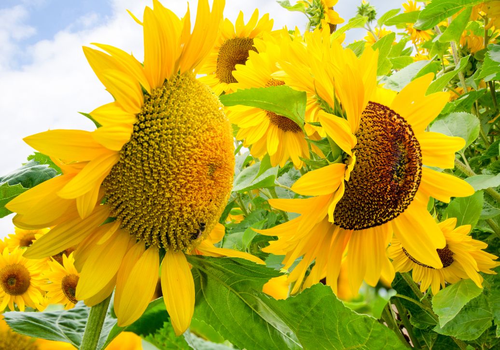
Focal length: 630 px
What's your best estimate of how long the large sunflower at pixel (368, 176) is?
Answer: about 25.1 cm
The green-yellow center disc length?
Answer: about 14.3 cm
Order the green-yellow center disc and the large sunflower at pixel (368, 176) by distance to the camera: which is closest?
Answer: the green-yellow center disc
